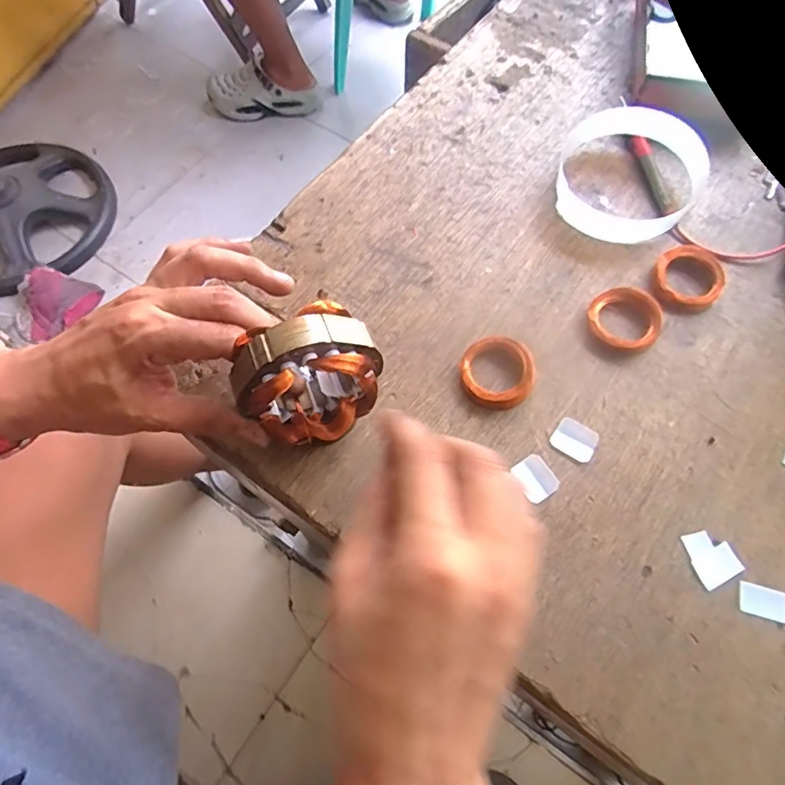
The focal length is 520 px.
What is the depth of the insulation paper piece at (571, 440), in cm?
30.7
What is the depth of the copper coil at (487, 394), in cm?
31.9
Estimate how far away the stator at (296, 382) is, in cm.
26.4
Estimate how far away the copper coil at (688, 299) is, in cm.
34.1
